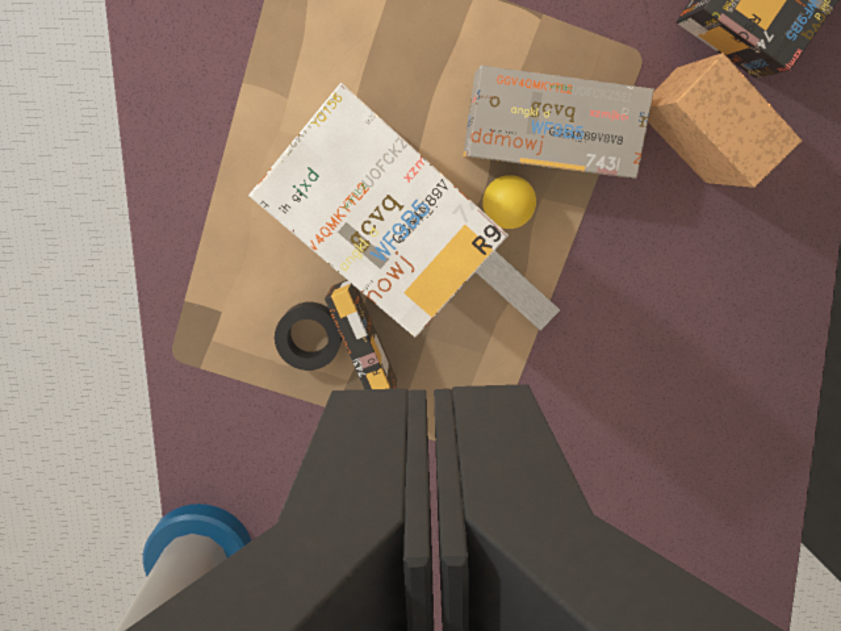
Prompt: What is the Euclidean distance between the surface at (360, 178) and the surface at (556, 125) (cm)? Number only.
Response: 20

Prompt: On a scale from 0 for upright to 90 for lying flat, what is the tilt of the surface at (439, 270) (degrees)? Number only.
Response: 90

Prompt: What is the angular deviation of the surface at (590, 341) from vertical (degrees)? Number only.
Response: 90

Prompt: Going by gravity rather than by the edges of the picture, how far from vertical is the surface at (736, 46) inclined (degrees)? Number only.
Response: 0

